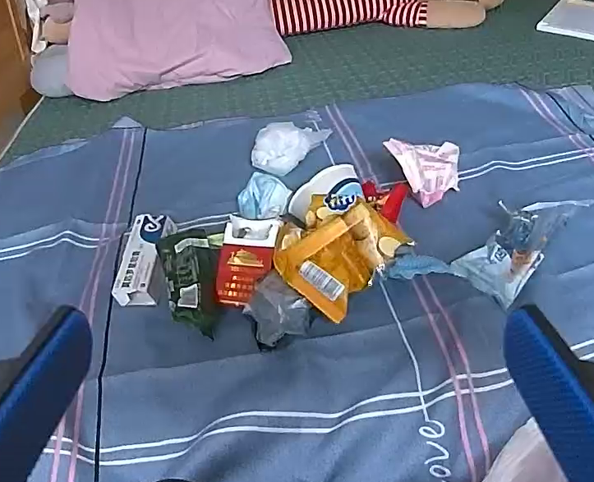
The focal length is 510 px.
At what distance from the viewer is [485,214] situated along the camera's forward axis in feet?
1.902

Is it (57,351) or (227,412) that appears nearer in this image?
(57,351)

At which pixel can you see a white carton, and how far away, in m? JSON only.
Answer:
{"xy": [145, 261], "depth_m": 0.552}

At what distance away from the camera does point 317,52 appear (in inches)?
43.44

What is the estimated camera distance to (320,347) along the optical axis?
1.499 ft

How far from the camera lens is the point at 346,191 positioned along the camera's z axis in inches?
22.62

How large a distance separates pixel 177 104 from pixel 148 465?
744 mm

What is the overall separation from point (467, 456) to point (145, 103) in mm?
886

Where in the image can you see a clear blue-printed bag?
(518,253)

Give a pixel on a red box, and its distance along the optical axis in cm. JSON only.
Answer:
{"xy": [245, 268], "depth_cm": 49.3}

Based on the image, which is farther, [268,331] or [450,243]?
[450,243]

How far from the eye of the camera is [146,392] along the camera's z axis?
1.427 feet

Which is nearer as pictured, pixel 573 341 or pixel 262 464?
pixel 262 464

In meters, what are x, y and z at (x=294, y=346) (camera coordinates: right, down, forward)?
(-0.002, 0.098, 0.461)

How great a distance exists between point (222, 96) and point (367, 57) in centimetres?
33.8

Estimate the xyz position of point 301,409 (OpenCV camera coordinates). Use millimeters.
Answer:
(3, 141, 405)

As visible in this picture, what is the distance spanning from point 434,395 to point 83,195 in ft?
1.844

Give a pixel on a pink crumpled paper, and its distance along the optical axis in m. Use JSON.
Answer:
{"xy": [427, 166], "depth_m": 0.587}

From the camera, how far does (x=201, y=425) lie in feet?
1.322

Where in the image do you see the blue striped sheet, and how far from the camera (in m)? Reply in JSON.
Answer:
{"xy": [233, 404], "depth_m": 0.412}

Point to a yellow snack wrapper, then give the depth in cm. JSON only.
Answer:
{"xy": [333, 257], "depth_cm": 45.6}

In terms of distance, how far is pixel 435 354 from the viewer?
43.4 centimetres

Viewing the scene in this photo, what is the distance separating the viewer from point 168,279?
1.614 feet
